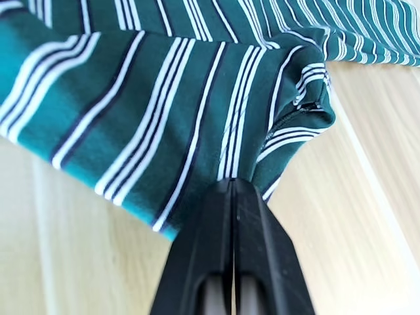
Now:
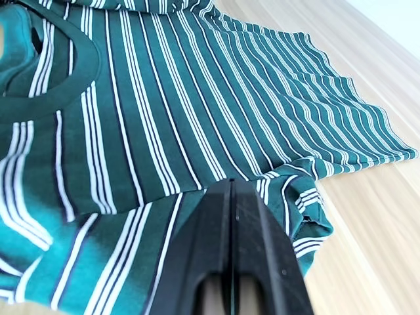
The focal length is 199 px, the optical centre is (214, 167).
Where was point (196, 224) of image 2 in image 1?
on the gripper
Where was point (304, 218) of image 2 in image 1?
[303, 105]
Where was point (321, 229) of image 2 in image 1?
[320, 119]
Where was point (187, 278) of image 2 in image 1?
on the gripper
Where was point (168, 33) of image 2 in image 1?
out of view
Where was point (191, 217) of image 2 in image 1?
on the gripper
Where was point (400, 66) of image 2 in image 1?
out of view
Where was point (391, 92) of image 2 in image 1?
out of view
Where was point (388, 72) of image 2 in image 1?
out of view
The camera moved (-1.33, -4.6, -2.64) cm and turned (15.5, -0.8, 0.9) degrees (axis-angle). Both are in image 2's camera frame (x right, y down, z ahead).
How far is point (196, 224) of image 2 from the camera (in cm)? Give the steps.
Match in image 1: it moves with the camera, so can't triangulate
Estimated depth ≈ 6.7 cm
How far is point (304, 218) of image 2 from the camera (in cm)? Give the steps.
Match in image 1: (303, 105)
Lens distortion: small
Corrected for the turn = (303, 105) rotated by (-15.5, 0.8, -0.9) degrees = (302, 159)
Disparity in y = 159 − 218 = -59 px
Pixels from centre = 159 − 167 = -8 px
Depth = (focal length × move down − pixels from centre × move ahead) / disparity = (199 × (-4.6) − (-8) × (-2.64)) / (-59) = (-915.4 − 21.12) / (-59) = -936.52 / (-59) = 15.9 cm
